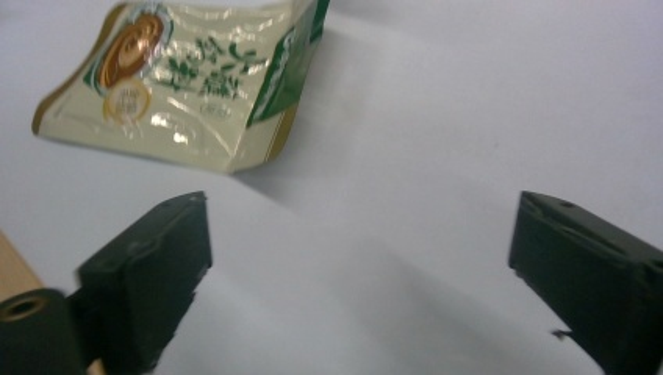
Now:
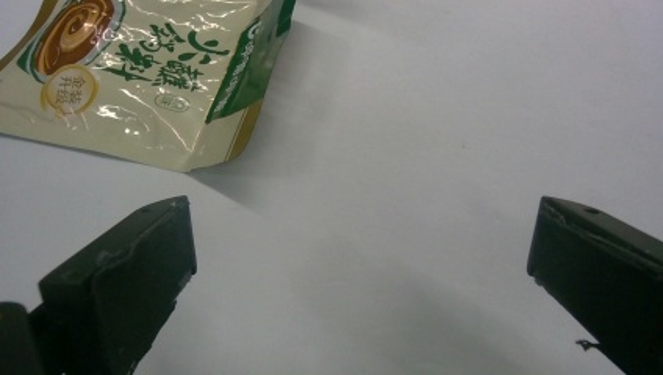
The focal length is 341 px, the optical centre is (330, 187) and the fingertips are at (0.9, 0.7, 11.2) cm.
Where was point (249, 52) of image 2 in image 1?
[284, 60]
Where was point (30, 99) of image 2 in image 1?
[94, 111]
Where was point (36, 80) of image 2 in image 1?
[99, 94]
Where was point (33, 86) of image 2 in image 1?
[96, 100]
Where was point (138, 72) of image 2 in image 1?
[185, 84]
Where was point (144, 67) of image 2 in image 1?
[190, 79]
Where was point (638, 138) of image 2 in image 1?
out of view
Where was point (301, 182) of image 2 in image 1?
[334, 181]
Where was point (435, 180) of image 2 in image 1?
[461, 179]
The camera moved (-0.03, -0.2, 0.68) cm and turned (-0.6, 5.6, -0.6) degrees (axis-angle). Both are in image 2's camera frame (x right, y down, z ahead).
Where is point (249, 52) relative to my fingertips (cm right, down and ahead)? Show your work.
Same point in image 1: (284, 60)
Lens distortion: small
Corrected for the turn = (284, 60) rotated by (0.6, -5.6, 0.6) degrees = (251, 53)
Parallax in x = 251 - 249 = 2 px, too small to triangulate
Depth ~ 17.8 cm
Right of the camera = (x - centre x) * depth / focal length = (249 - 330) * 17.8 / 341 = -4.2 cm
Down from the camera = (y - centre y) * depth / focal length = (52 - 187) * 17.8 / 341 = -7.0 cm
From the fingertips = (right, down, depth) - fingertips = (-4.2, -7.0, 17.8) - (0.9, 0.7, 11.2) = (-5.1, -7.7, 6.6) cm
Is that point where the fingertips would close? no
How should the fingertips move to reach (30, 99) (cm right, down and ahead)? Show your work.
Same point in image 1: (94, 111)
Lens distortion: small
Corrected for the turn = (94, 111) rotated by (0.6, -5.6, 0.6) degrees = (41, 98)
Parallax in x = 41 - 30 = 11 px
Pixels from centre = 41 - 330 = -289 px
Depth = (focal length * move right - pixels from centre * move ahead) / parallax = (341 * (-0.03) - (-289) * 0.68) / 11 = (-10.23 - (-196.52)) / 11 = 186.29 / 11 = 16.9 cm
Right of the camera = (x - centre x) * depth / focal length = (30 - 330) * 16.9 / 341 = -14.9 cm
Down from the camera = (y - centre y) * depth / focal length = (99 - 187) * 16.9 / 341 = -4.4 cm
From the fingertips = (right, down, depth) - fingertips = (-14.9, -4.4, 16.9) - (0.9, 0.7, 11.2) = (-15.8, -5.1, 5.7) cm
Is that point where the fingertips would close? no
